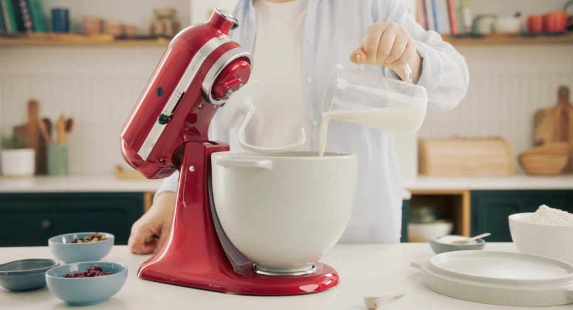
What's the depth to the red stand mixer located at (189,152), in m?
Approx. 1.48 meters.

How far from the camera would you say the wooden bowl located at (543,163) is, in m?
Approx. 3.75 meters.

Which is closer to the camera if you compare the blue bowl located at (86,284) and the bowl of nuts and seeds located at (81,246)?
The blue bowl.

